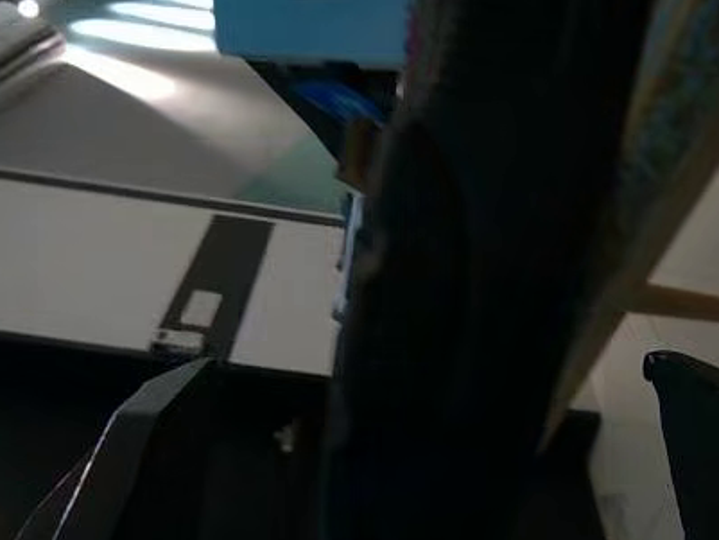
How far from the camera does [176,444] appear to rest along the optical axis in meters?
0.089

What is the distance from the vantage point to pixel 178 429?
0.295 ft

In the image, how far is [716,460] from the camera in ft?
0.289

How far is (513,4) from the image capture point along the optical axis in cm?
9.1

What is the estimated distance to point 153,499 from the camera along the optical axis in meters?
0.080

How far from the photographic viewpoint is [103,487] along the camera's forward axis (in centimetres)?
7.6
